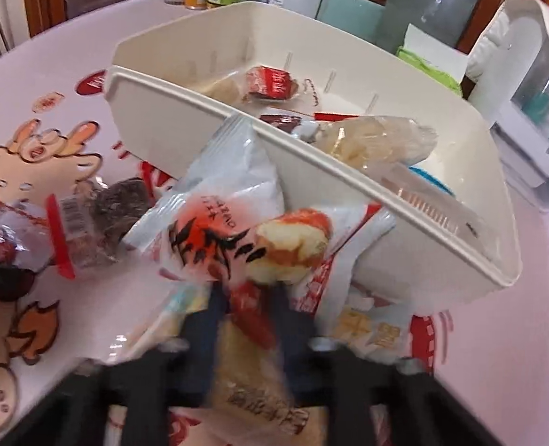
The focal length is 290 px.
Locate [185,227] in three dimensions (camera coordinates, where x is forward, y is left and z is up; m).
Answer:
(0.112, 0.036, -0.002)

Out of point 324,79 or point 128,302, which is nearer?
point 128,302

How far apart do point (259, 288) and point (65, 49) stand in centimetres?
46.6

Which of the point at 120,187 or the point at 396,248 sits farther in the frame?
the point at 120,187

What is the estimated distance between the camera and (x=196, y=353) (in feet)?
0.246

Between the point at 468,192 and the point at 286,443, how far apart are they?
0.255 metres

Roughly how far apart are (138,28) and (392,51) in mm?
494

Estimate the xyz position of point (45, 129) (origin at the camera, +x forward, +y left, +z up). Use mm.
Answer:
(204, 222, 92)

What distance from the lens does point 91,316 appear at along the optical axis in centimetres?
14.0

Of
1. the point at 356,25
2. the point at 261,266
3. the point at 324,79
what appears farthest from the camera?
the point at 356,25

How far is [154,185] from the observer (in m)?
0.201

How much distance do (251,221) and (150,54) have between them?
0.591 ft

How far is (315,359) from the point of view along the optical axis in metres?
0.076

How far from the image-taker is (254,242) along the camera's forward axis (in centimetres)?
10.9

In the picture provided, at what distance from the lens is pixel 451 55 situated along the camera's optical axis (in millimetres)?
370

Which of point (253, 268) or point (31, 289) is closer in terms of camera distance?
point (253, 268)

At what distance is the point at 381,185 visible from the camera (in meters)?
0.136

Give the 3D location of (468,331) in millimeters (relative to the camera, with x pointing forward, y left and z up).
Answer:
(199, -174, -95)

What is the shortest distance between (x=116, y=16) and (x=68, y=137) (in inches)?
15.31

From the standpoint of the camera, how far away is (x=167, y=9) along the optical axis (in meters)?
0.440

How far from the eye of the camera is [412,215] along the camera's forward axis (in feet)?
0.412

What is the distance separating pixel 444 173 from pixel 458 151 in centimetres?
3.3

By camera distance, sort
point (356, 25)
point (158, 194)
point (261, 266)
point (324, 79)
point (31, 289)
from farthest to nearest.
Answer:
1. point (356, 25)
2. point (324, 79)
3. point (158, 194)
4. point (31, 289)
5. point (261, 266)
